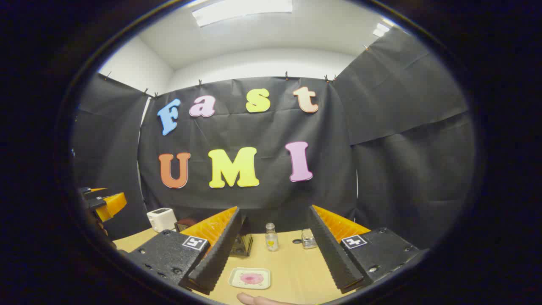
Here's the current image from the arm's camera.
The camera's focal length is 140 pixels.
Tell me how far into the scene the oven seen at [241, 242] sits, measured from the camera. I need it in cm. The depth is 46.0 centimeters.
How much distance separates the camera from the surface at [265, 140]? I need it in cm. It's 92.8 centimeters away.
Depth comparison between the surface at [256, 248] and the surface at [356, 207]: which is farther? I think the surface at [356, 207].
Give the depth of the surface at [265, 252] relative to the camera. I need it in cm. Looks like 52.5 centimeters.
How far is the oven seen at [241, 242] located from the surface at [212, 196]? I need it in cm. 47.6 centimeters
